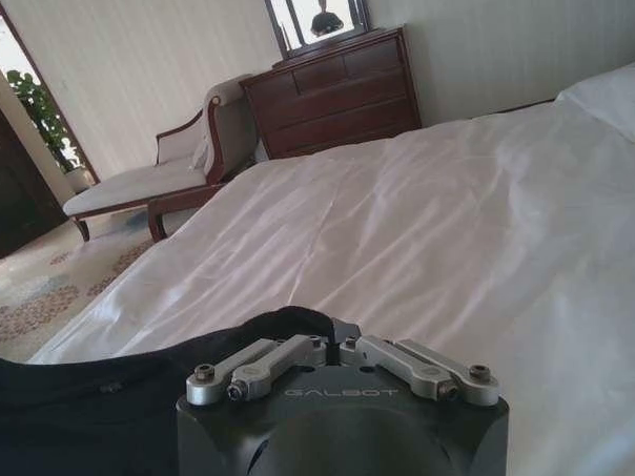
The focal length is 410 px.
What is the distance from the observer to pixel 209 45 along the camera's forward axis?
3.265 metres

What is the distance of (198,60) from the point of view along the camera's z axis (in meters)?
3.348

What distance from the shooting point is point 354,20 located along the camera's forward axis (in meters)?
2.935

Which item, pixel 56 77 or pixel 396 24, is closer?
pixel 396 24

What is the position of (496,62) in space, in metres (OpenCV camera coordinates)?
(1.265, -1.242, 2.909)

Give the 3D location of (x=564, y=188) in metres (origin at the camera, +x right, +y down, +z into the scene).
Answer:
(0.432, -0.087, 0.725)

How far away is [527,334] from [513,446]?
14.3cm

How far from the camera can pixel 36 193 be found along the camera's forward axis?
14.562 feet

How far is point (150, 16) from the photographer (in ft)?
10.651

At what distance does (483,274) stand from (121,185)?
11.295ft

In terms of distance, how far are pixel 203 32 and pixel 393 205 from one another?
3.003 meters

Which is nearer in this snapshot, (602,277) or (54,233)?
(602,277)

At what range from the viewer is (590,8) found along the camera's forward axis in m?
2.649

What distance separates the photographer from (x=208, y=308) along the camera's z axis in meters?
0.752

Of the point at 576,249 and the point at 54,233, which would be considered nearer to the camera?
the point at 576,249

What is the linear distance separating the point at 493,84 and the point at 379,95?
3.010 feet

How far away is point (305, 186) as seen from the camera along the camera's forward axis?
116.5 cm

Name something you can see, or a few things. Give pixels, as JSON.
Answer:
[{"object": "black cloth", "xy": [93, 418]}]
